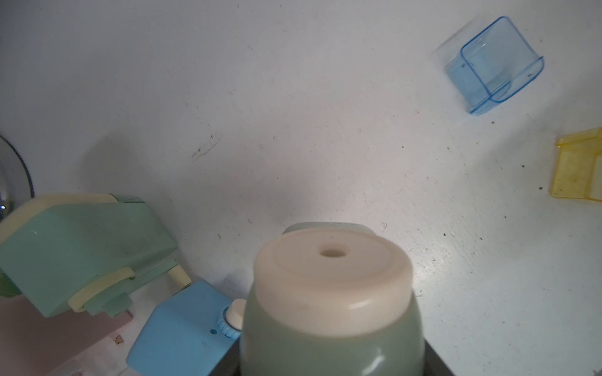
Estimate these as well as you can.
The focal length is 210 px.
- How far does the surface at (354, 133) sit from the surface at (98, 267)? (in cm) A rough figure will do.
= 22
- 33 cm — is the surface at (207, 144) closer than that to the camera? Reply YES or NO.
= YES
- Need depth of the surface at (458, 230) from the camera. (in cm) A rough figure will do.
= 22
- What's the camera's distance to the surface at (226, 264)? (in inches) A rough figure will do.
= 9
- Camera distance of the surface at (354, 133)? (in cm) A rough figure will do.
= 22
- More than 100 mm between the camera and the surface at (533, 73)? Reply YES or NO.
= YES
